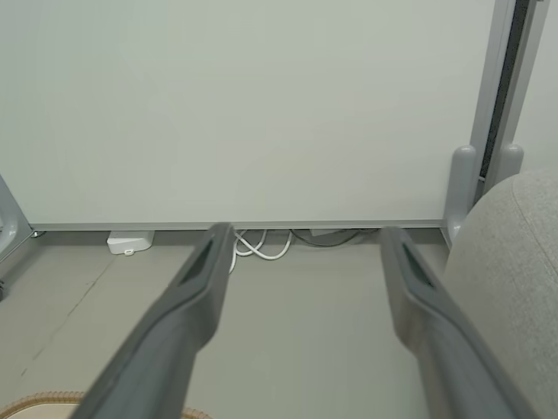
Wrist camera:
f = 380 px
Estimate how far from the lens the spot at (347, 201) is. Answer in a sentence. It's 29.0 inches away.
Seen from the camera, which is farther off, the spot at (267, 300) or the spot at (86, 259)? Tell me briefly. the spot at (86, 259)
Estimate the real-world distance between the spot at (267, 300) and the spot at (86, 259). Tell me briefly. Just about 17.9 inches.
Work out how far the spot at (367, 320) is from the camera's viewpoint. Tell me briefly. Close to 25.5 inches.
